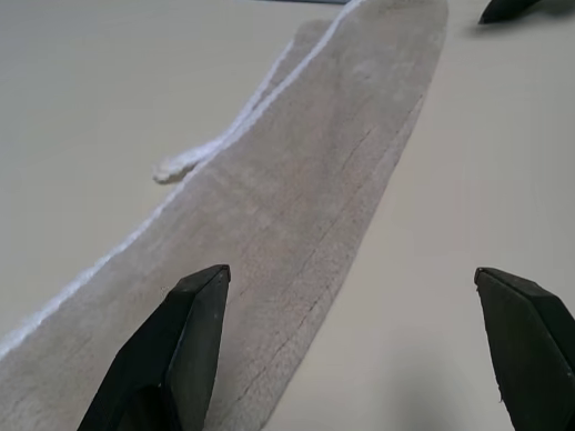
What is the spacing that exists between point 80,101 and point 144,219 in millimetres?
182

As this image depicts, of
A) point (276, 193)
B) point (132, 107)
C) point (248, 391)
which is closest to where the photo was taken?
point (248, 391)

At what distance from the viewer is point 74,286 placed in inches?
9.47

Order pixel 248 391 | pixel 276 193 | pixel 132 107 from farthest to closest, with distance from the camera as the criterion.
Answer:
pixel 132 107, pixel 276 193, pixel 248 391

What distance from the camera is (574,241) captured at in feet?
0.719

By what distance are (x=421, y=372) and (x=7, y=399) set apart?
0.185 meters

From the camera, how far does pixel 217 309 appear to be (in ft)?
0.372

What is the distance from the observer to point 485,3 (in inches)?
17.22

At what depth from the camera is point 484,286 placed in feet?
0.377

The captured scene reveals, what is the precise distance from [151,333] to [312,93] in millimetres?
292

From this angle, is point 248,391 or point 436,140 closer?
point 248,391

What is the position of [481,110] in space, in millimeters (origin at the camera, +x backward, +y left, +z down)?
(-311, -140, -75)

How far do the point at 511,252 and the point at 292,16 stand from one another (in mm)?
354

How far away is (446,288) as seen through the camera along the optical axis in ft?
0.688

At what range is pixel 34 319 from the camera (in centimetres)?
22.8

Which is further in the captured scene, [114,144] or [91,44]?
[91,44]

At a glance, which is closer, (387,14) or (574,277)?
(574,277)

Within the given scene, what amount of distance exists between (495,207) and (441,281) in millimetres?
64

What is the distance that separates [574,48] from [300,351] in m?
0.348

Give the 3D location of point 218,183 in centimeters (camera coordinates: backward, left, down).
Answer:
(-28.3, 4.4, -1.9)

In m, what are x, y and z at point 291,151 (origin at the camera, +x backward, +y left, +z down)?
(-0.297, -0.003, -0.042)

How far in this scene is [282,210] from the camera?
25.7cm

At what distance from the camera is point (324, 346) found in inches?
7.74
